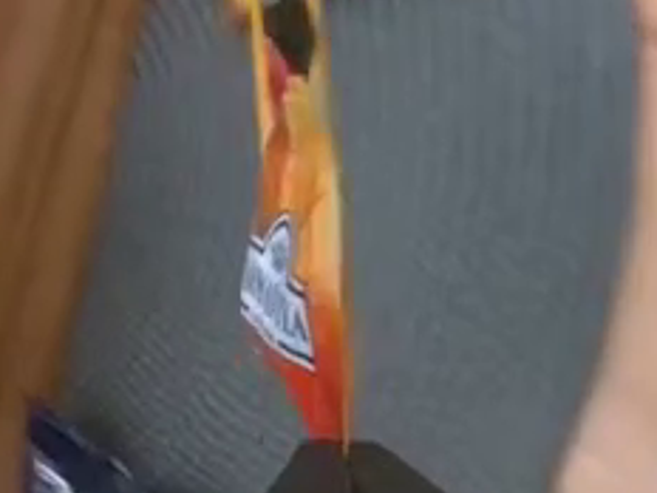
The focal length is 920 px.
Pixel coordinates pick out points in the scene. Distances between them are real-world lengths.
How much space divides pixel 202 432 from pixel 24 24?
11.4cm

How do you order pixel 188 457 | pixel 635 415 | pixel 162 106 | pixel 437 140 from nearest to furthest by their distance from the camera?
1. pixel 635 415
2. pixel 437 140
3. pixel 188 457
4. pixel 162 106

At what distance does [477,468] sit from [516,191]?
5.5cm

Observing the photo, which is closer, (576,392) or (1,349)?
(576,392)

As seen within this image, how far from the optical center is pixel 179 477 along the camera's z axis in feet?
0.739

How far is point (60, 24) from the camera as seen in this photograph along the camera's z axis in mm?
244

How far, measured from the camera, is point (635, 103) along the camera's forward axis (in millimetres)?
177

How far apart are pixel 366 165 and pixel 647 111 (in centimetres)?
6.0

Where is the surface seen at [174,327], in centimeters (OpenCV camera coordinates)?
(-4.1, 2.1, 23.6)

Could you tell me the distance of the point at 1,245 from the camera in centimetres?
23.8

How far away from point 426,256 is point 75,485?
0.101 meters

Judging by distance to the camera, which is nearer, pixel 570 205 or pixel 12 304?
pixel 570 205

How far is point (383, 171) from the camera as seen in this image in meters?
0.206

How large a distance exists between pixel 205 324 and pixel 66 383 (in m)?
0.055

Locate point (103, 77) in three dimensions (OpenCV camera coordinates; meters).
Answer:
(-0.063, -0.047, 0.257)

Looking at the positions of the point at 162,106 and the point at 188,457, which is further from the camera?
the point at 162,106

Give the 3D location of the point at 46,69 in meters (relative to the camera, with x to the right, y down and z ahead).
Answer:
(-0.075, -0.047, 0.243)

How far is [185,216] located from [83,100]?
4.5cm

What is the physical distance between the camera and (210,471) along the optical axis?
0.721 ft

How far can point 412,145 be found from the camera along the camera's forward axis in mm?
203

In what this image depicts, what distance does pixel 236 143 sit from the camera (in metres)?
0.235

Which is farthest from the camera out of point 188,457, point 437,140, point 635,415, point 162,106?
point 162,106

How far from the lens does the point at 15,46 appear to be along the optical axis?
235 millimetres
